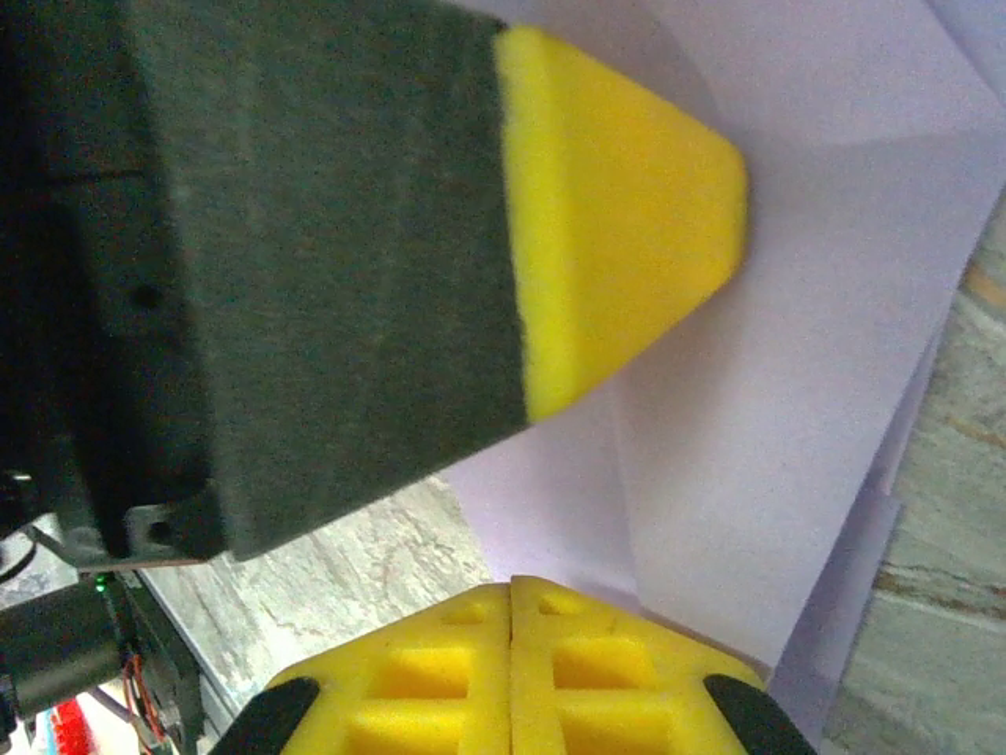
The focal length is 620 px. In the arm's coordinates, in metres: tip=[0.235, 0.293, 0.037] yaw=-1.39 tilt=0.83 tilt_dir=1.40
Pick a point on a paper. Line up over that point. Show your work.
Paper: pixel (731, 444)
Where the gripper would land: (598, 561)
Gap right in the image: about 0.023 m
Gap up in the image: about 0.026 m
Image right, in the arm's axes = (cos(yaw), sin(yaw)) = (cos(-1.39), sin(-1.39)) = (0.180, -0.984)
Image up, in the arm's axes = (-sin(yaw), cos(yaw)) = (0.984, 0.180)
Move = gap right * image right + gap up * image up = 0.023 * (0.180, -0.984) + 0.026 * (0.984, 0.180) = (0.030, -0.018) m
Target = tip + move = (0.235, 0.293) + (0.030, -0.018) = (0.265, 0.275) m
Distance to move = sqrt(0.030^2 + (-0.018)^2) = 0.035 m
Lined up already (within 0.02 m)? 0.035 >= 0.02, so no
